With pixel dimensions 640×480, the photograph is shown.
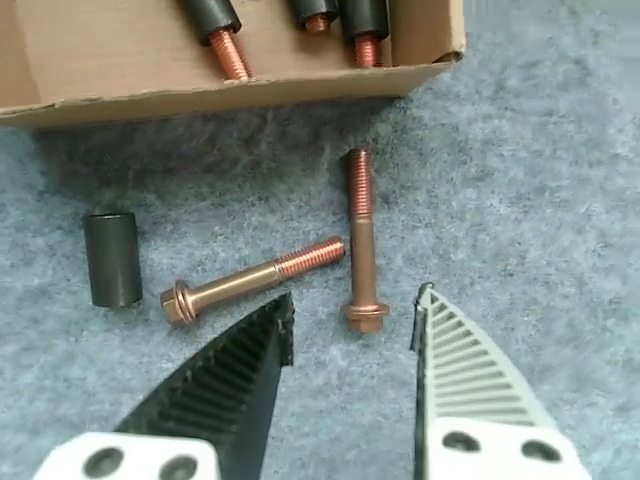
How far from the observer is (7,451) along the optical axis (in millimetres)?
185

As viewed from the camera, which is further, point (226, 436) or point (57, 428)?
point (57, 428)

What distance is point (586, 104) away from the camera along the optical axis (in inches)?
7.92

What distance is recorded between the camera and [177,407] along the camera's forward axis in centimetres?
8.8

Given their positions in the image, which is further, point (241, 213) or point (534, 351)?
point (534, 351)

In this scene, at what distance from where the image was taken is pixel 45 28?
0.559ft

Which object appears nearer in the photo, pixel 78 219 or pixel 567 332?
pixel 78 219

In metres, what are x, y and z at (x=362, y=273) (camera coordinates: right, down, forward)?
(0.017, 0.014, 0.185)

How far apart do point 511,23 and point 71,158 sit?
0.19m

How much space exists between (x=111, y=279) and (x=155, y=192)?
3.8 centimetres

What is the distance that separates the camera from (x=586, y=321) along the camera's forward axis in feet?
0.69

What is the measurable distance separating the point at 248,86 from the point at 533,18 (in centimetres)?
13.6

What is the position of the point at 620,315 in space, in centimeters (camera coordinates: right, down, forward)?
(14.0, 3.5, 21.2)

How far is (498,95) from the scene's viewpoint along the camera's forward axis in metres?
0.20

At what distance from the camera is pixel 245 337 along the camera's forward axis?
0.11 metres

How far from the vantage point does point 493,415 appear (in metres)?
0.08

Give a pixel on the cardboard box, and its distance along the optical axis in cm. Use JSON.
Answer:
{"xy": [201, 92], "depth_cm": 13.8}

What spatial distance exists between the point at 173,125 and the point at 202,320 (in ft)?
0.26
